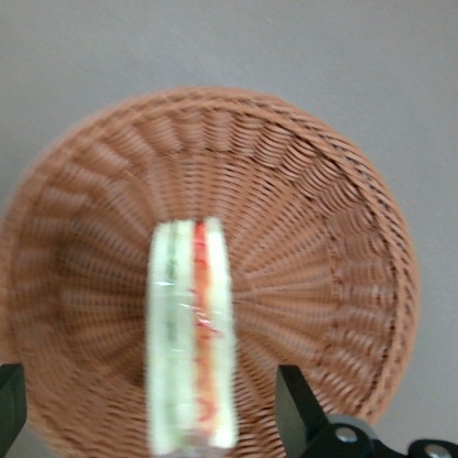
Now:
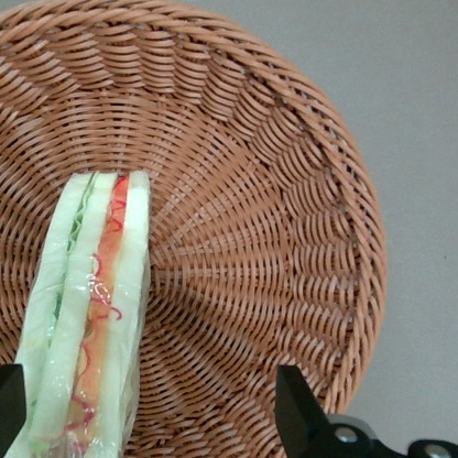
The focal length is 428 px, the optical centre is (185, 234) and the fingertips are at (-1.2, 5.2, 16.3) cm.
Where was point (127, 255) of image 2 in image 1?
[215, 288]
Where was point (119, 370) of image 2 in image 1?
[226, 376]
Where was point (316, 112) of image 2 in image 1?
[350, 160]
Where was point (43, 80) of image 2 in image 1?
[129, 154]
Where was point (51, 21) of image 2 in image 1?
[137, 114]
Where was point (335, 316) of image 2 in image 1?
[378, 316]
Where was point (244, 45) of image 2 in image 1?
[290, 116]
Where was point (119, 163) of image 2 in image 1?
[192, 211]
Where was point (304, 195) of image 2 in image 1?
[343, 221]
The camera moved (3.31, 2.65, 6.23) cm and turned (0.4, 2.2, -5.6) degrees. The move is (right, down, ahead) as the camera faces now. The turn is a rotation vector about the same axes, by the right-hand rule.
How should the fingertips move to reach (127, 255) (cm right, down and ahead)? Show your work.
Same point in image 1: (215, 288)
Lens distortion: small
Corrected for the turn = (215, 288) rotated by (-0.4, -2.2, 5.6) degrees = (193, 293)
Shift in x = 193 − 127 = 66 px
Pixels from centre = 193 − 185 = 8 px
Depth = (focal length × move right − pixels from centre × move ahead) ÷ shift = (428 × 3.31 − 8 × 6.23) ÷ 66 = (1416.68 − 49.84) ÷ 66 = 1366.84 ÷ 66 = 20.7 cm
Right of the camera = (x − centre x) × depth ÷ focal length = (127 − 185) × 20.7 ÷ 428 = -2.8 cm
Down from the camera = (y − centre y) × depth ÷ focal length = (255 − 234) × 20.7 ÷ 428 = 1.0 cm
Offset = (right, down, depth) − fingertips = (-2.8, 1.0, 20.7) − (-1.2, 5.2, 16.3) = (-1.6, -4.2, 4.4) cm
Between the fingers? no
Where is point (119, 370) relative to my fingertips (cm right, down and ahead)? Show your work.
Same point in image 1: (226, 376)
Lens distortion: small
Corrected for the turn = (226, 376) rotated by (-0.4, -2.2, 5.6) degrees = (195, 382)
Shift in x = 195 − 119 = 76 px
Pixels from centre = 195 − 185 = 10 px
Depth = (focal length × move right − pixels from centre × move ahead) ÷ shift = (428 × 3.31 − 10 × 6.23) ÷ 76 = (1416.68 − 62.3) ÷ 76 = 1354.38 ÷ 76 = 17.8 cm
Right of the camera = (x − centre x) × depth ÷ focal length = (119 − 185) × 17.8 ÷ 428 = -2.7 cm
Down from the camera = (y − centre y) × depth ÷ focal length = (370 − 234) × 17.8 ÷ 428 = 5.7 cm
Offset = (right, down, depth) − fingertips = (-2.7, 5.7, 17.8) − (-1.2, 5.2, 16.3) = (-1.5, 0.5, 1.5) cm
Between the fingers? maybe
